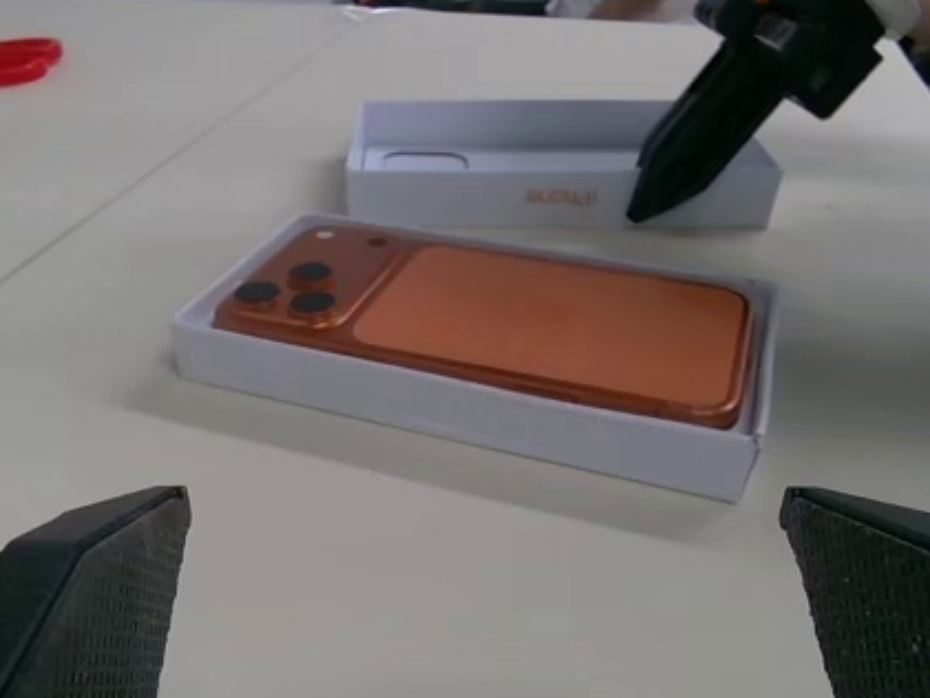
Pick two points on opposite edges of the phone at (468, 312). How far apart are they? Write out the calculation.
Actual size: about 15.9 cm
Edge pixels: (251, 275), (747, 361)
Apparent size = sqrt((747 - 251)^2 + (361 - 275)^2) = 503 px
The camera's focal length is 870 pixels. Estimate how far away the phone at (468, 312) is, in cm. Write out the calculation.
Depth = focal length * actual size / apparent size = 870 * 15.9 / 503 = 27.5 cm
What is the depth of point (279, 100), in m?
0.51
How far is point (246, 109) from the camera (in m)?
0.50
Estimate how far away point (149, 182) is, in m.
0.41
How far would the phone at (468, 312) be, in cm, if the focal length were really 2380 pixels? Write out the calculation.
Depth = focal length * actual size / apparent size = 2380 * 15.9 / 503 = 75.2 cm
